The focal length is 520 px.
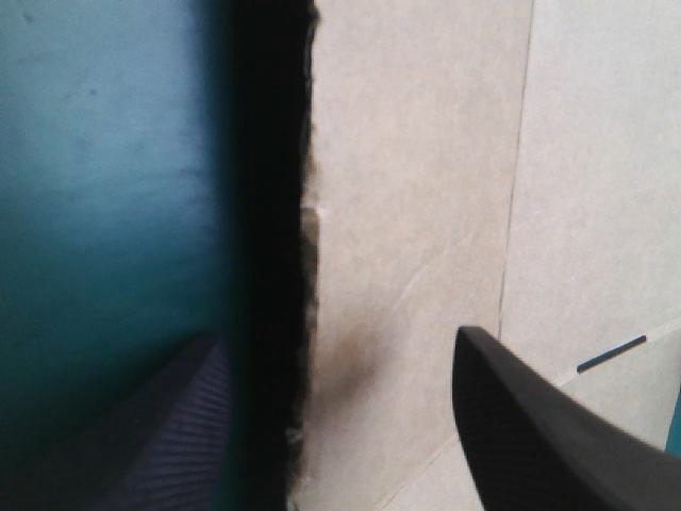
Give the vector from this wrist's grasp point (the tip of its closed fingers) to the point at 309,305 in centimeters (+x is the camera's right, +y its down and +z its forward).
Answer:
(-0.8, -1.3, 0.5)

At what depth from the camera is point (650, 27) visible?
21.2 cm

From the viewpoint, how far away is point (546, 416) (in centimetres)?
8.0

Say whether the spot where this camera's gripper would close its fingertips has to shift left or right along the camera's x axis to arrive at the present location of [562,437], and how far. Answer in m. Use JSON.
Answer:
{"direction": "right", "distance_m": 0.030}

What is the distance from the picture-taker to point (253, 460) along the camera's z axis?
136mm

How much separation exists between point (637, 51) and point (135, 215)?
201 millimetres

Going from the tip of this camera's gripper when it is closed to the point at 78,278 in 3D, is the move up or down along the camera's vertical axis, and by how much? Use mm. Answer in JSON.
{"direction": "up", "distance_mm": 22}

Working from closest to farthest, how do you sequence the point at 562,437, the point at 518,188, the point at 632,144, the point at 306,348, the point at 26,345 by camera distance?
the point at 562,437
the point at 26,345
the point at 306,348
the point at 518,188
the point at 632,144

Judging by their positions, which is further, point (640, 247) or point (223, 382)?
point (640, 247)

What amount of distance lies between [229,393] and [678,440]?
0.315 metres

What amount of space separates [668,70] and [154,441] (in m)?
0.246

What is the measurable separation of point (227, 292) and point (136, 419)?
45 millimetres

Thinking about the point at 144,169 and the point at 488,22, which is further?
the point at 488,22

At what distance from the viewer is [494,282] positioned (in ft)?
0.599

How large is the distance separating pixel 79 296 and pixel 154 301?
15mm

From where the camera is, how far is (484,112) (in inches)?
6.25

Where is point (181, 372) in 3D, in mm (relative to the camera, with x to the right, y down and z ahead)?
(-28, 26, 96)

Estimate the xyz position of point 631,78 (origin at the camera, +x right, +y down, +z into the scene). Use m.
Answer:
(0.117, -0.060, 0.211)

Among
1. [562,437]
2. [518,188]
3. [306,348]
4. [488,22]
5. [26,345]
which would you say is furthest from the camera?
[518,188]

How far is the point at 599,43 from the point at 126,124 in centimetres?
17.1

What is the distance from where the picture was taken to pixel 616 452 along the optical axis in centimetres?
7.0

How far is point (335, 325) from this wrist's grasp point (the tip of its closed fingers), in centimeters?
1.3

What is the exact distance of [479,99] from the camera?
0.511 feet

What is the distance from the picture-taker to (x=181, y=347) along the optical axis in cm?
11.9

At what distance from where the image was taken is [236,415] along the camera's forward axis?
130 millimetres

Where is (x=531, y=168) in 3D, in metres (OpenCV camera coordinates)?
(0.068, -0.021, 0.185)

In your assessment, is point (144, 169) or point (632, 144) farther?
point (632, 144)
